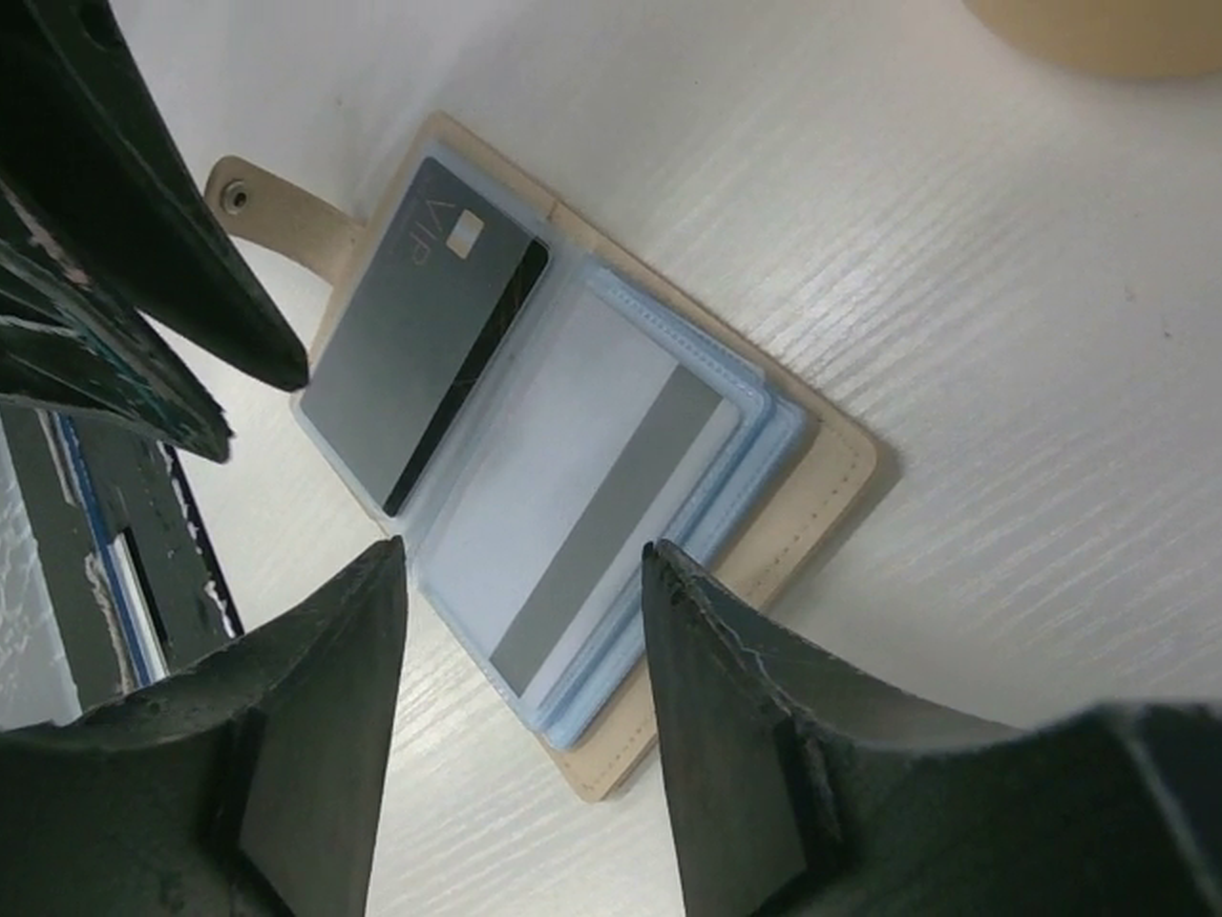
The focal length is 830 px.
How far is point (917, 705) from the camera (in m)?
0.077
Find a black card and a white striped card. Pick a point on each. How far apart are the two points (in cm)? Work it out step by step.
Black card: at (422, 344), depth ≈ 22.3 cm
White striped card: at (585, 497), depth ≈ 18.6 cm
Gap across the image ≈ 5.7 cm
Depth gap = 22.3 − 18.6 = 3.7 cm
Total distance = √(gap across the image² + depth gap²) = √(5.7² + 3.7²) = 6.8 cm
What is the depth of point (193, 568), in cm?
30.6
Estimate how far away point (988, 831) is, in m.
0.043
